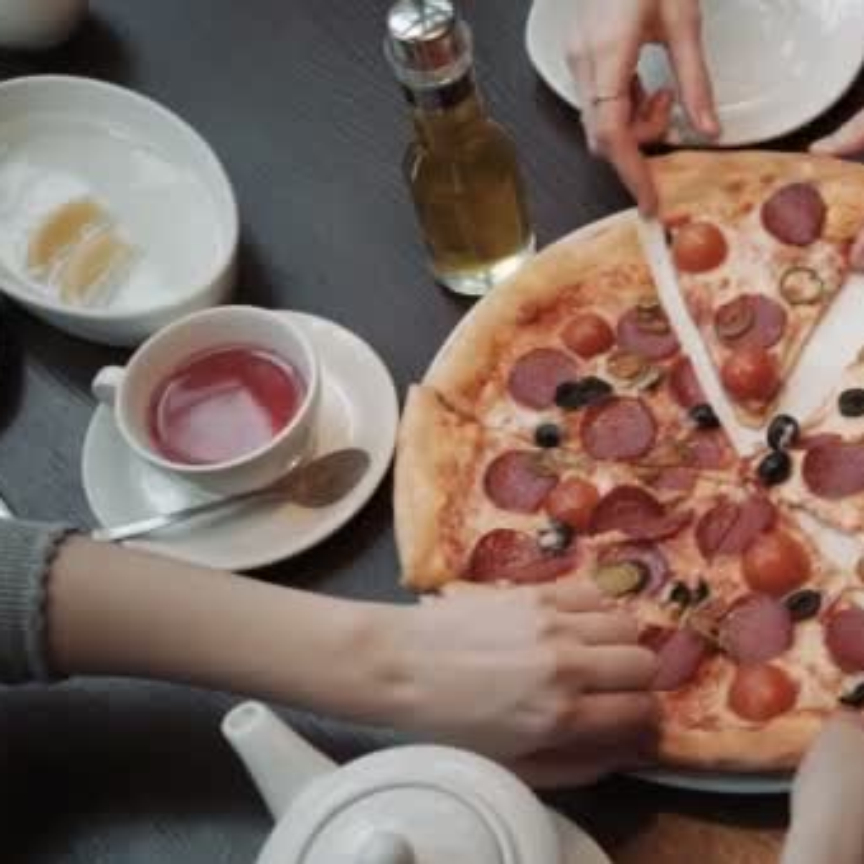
How much is the width of the white plate at (255, 527) (centimeters)? No need to be exact.

14 centimetres

width of the white ceramic cup (centimeters)? No need to be exact.

10 centimetres

How far does the metal spoon extend at its longest (centimeters)? No need to be exact.

13 centimetres

Tell me how far into the scene the whole sliced pizza at (725, 524) sits, measured from the camera. I need it in centimeters. No need to be exact.

90 centimetres

Can you measure the white ceramic cup at (189, 346) to the whole sliced pizza at (725, 524) (centimeters)? No need to be exact.

26 centimetres

